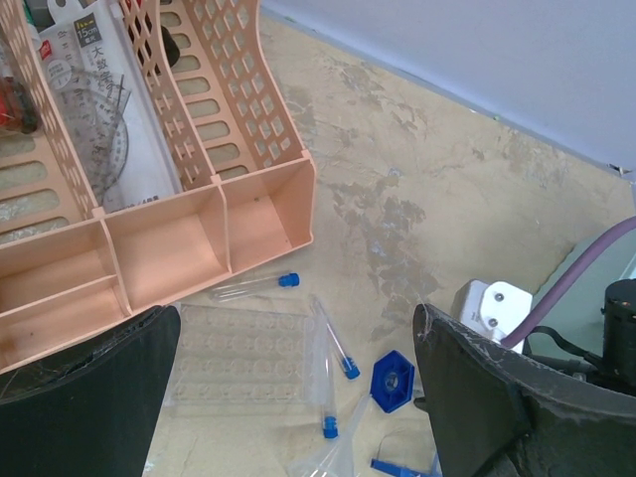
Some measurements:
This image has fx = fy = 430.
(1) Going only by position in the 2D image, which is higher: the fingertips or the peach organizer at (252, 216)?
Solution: the peach organizer at (252, 216)
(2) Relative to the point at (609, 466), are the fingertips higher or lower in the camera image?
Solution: higher
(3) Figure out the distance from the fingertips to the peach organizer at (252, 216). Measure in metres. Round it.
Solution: 0.27
